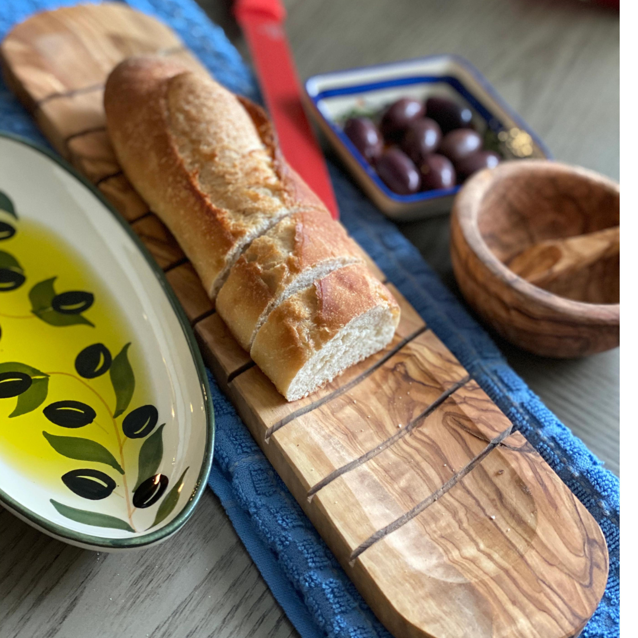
Please estimate the real-world length of the square ceramic bowl at <417, 85>, taking its longest visible dimension. In centimetres, please. Roughly is fine. Reply in plain English. -> Probably 15 centimeters.
Tell me how wide the baguette at <247, 225> is. In centimetres, please. Roughly is fine. Reply in plain English. -> That'd be about 7 centimeters.
Quick one: depth of the wooden bowl at <521, 226>? In centimetres, please. Roughly is fine. Reply in plain English. -> It's roughly 54 centimeters from the lens.
Planning a pinch grasp on the square ceramic bowl at <417, 85>: how wide is it? In centimetres, please. Roughly is fine. Reply in plain English. -> Just about 10 centimeters.
Not the length, the width: how wide is the wooden bowl at <521, 226>? In centimetres, please. Roughly is fine. Reply in plain English. -> Looks like 11 centimeters.
Does the square ceramic bowl at <417, 85> or the baguette at <247, 225> sit farther from the camera? Reply in plain English. -> The square ceramic bowl, by depth.
